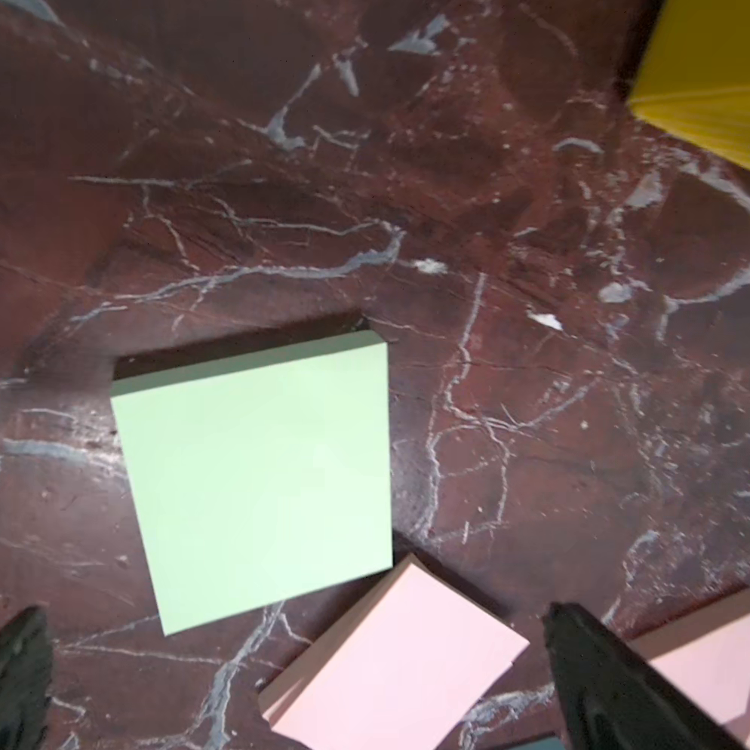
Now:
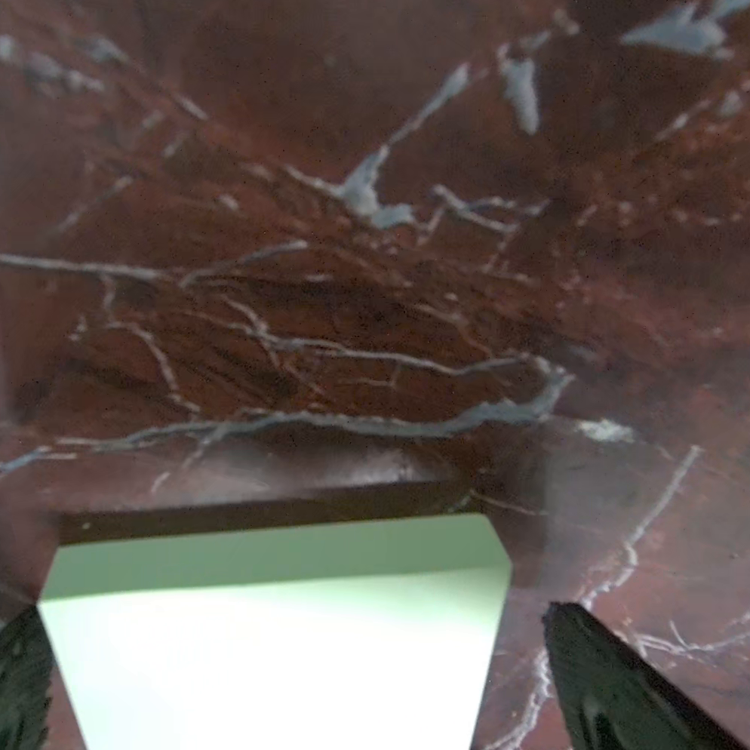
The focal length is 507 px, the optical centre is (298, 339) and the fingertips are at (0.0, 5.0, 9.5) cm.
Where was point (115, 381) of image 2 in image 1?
[150, 252]
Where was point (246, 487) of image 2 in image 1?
[229, 322]
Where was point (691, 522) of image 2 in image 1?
[494, 326]
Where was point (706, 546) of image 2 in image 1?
[507, 343]
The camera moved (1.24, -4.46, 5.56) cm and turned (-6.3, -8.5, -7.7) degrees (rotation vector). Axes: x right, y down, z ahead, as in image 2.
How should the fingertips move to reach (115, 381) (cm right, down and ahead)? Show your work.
Match in image 1: (150, 252)
Lens distortion: small
Without the rotation = (150, 252) rotated by (6.3, 8.5, 7.7) degrees = (242, 183)
Parallax in y = 183 - 381 = -198 px
Pixels from centre = 183 - 339 = -156 px
Depth = (focal length × move down - pixels from centre × move ahead) / parallax = (507 × (-4.46) - (-156) × 5.56) / (-198) = (-2261.22 - (-867.36)) / (-198) = -1393.86 / (-198) = 7.0 cm
Right of the camera = (x - centre x) × depth / focal length = (115 - 298) × 7.0 / 507 = -2.5 cm
Down from the camera = (y - centre y) × depth / focal length = (381 - 339) × 7.0 / 507 = 0.6 cm
From the fingertips = (right, down, depth) - fingertips = (-2.5, 0.6, 7.0) - (0.0, 5.0, 9.5) = (-2.5, -4.4, -2.5) cm
Between the fingers? no
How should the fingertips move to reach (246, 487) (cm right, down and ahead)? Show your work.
Match in image 1: (229, 322)
Lens distortion: small
Without the rotation = (229, 322) rotated by (6.3, 8.5, 7.7) degrees = (311, 262)
Parallax in y = 262 - 487 = -225 px
Pixels from centre = 262 - 339 = -77 px
Depth = (focal length × move down - pixels from centre × move ahead) / parallax = (507 × (-4.46) - (-77) × 5.56) / (-225) = (-2261.22 - (-428.12)) / (-225) = -1833.1 / (-225) = 8.1 cm
Right of the camera ≈ -0.8 cm
Down from the camera ≈ 2.2 cm
From the fingertips = (right, down, depth) - fingertips = (-0.8, 2.2, 8.1) - (0.0, 5.0, 9.5) = (-0.8, -2.8, -1.4) cm
Between the fingers? no
